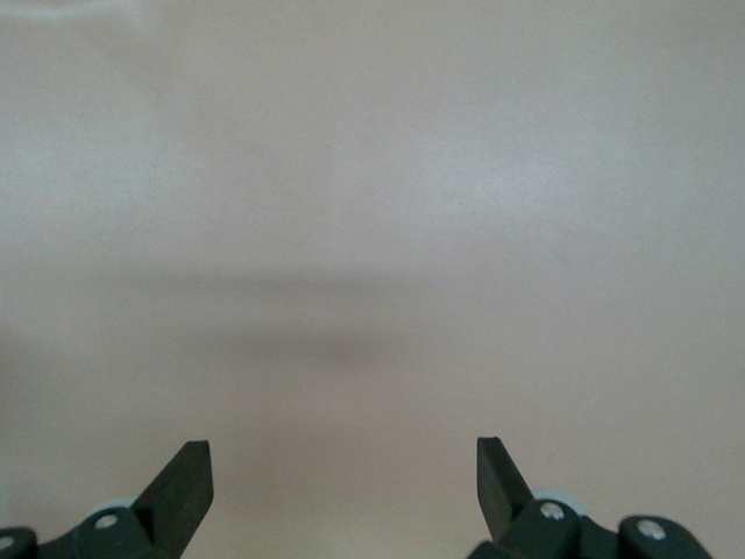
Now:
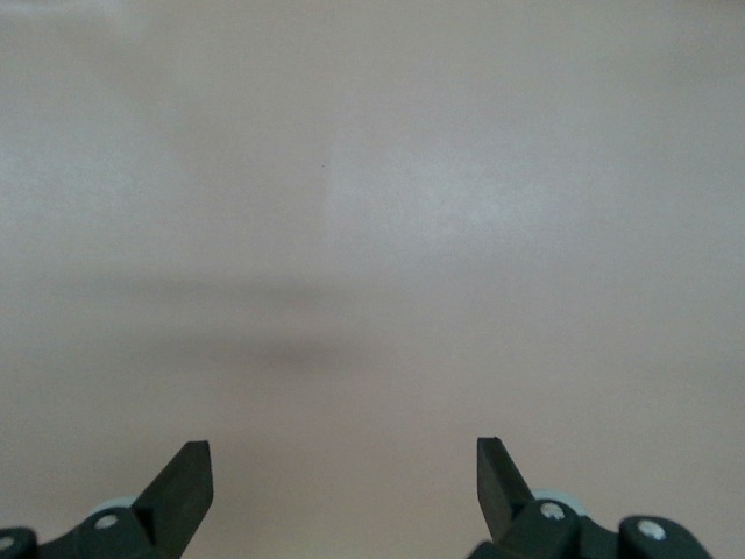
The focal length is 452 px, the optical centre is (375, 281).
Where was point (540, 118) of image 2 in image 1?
[544, 87]
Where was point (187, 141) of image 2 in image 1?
[200, 128]
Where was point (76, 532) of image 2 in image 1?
on the gripper
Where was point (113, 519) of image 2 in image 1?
on the gripper
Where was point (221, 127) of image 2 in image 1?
[231, 113]
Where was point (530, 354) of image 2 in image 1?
[538, 328]
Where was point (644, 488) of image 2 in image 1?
[660, 464]
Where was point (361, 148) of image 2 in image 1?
[364, 127]
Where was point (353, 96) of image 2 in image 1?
[355, 76]
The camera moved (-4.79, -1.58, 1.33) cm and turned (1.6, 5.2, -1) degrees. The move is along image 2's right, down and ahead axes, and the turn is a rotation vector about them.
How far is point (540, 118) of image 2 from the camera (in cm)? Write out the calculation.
In image 1: (544, 87)
Lens distortion: small
Corrected for the turn = (544, 87) rotated by (-1.6, -5.2, 1) degrees = (500, 110)
Disparity in x = 500 - 540 = -40 px
Pixels from centre = 500 - 375 = 125 px
Depth = (focal length · move right - pixels from centre · move ahead) / disparity = (452 · (-4.79) - 125 · 1.33) / (-40) = (-2165.08 - 166.25) / (-40) = -2331.33 / (-40) = 58.3 cm
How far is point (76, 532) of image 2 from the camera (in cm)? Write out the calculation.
In image 1: it moves with the camera, so can't triangulate
Estimated depth ≈ 10.0 cm
